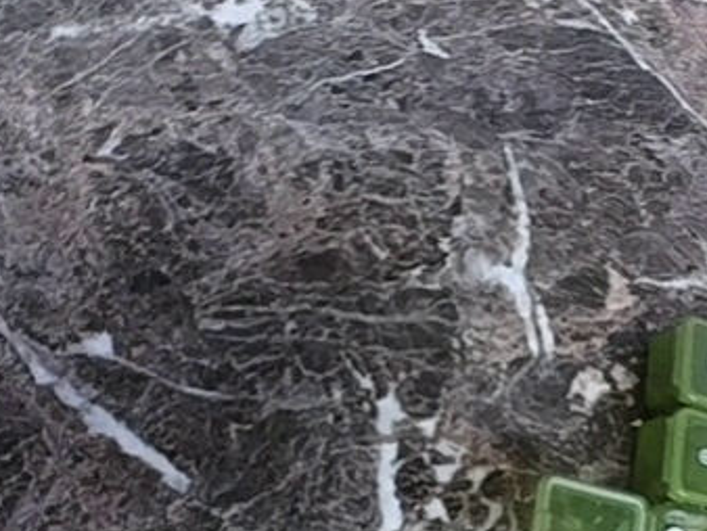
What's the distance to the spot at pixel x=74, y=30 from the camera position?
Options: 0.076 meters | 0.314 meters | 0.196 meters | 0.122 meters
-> 0.196 meters
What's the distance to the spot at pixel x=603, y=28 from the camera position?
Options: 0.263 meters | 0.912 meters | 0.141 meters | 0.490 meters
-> 0.263 meters
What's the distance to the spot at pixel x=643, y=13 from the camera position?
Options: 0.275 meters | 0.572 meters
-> 0.275 meters
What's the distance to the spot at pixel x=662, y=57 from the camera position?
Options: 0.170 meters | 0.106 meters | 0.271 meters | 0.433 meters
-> 0.271 meters
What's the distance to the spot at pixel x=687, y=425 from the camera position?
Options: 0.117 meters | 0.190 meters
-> 0.190 meters
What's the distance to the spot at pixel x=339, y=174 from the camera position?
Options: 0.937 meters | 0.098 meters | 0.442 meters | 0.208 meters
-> 0.208 meters
